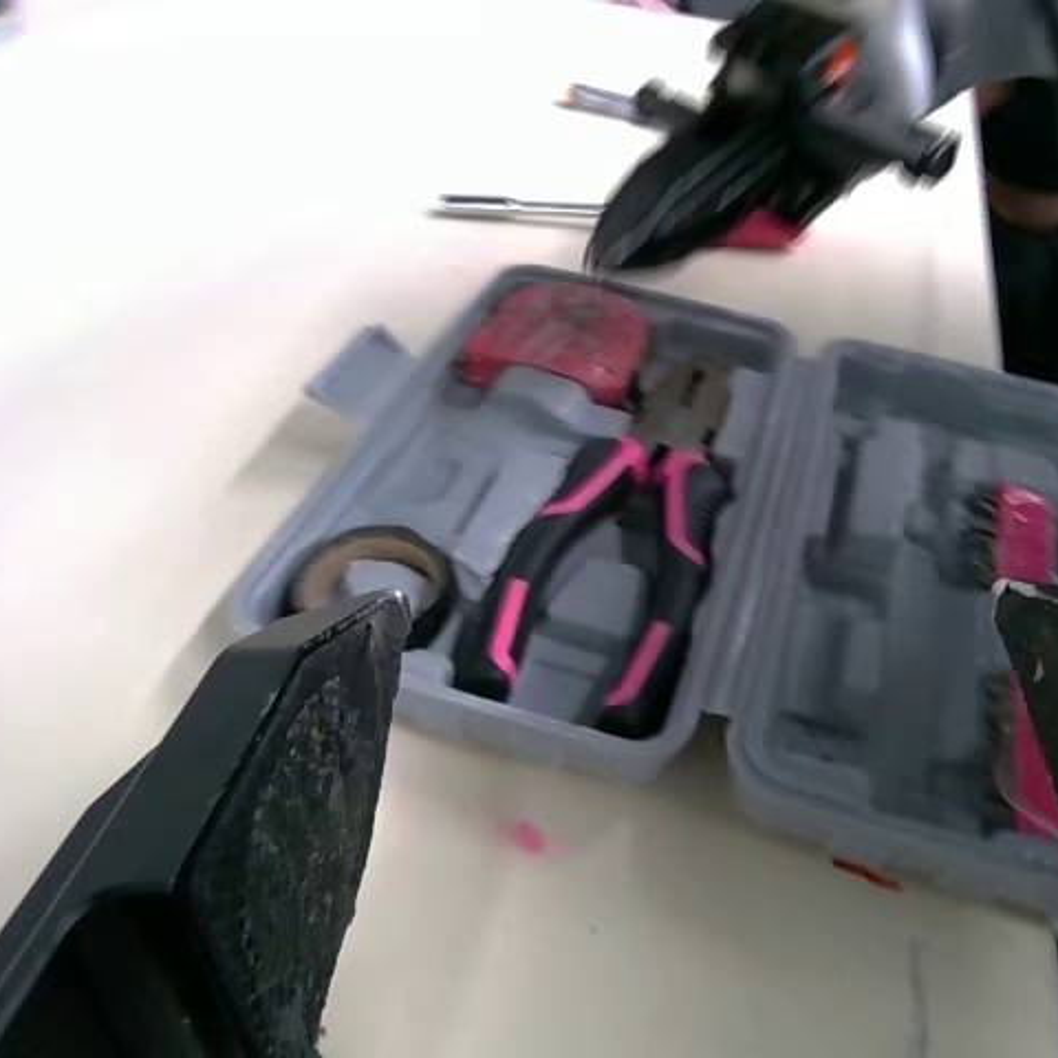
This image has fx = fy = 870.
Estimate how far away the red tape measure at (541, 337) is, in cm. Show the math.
True span ≈ 6.0 cm
Endpoints: (477, 328), (647, 352)
Apparent span = sqrt((647 - 477)^2 + (352 - 328)^2) = 172 px
Distance from the camera = focal length * true span / apparent span = 870 * 6.0 / 172 = 30.3 cm
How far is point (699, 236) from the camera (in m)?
0.26
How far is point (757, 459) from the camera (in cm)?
26.6
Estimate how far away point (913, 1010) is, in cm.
17.5
